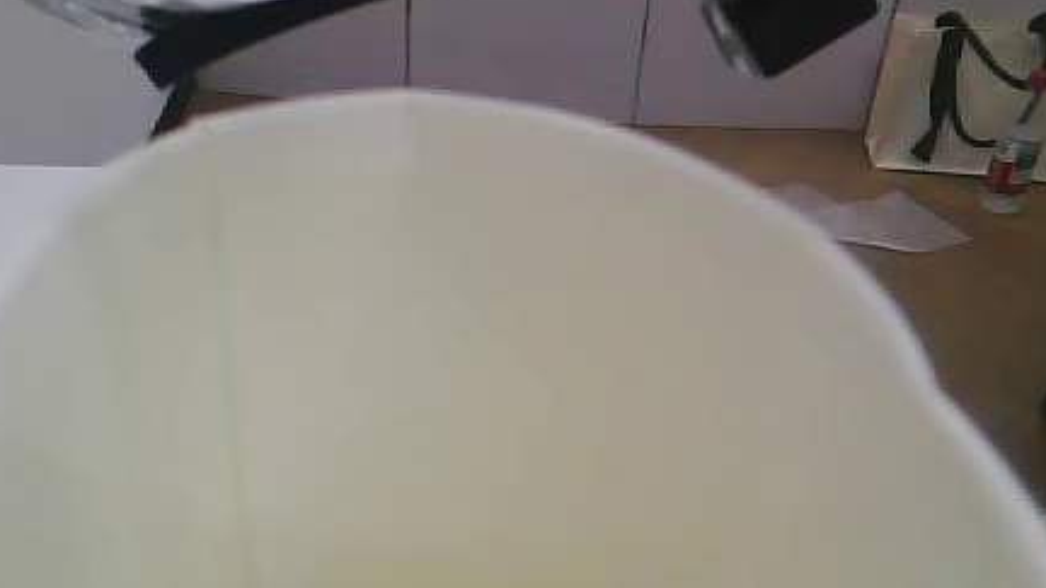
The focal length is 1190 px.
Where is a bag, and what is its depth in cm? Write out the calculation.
Pixel: (952, 88)
Endpoints: (983, 171), (995, 22)
Size in the image = √((995 − 983)² + (171 − 22)²) = 149 px
Real size ≈ 23.7 cm
Depth = focal length × real size ÷ size in the image = 1190 × 23.7 ÷ 149 = 189.3 cm
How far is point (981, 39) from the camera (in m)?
1.924
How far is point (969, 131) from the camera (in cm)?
193.9
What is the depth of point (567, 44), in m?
2.021
